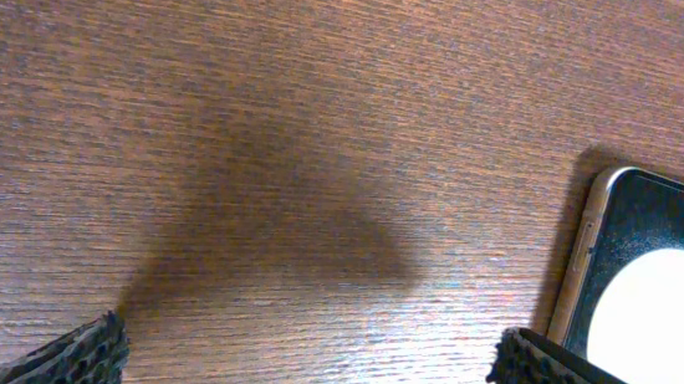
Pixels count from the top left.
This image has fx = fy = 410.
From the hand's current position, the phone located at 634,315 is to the right.
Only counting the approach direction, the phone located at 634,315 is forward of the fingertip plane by 0.030 meters.
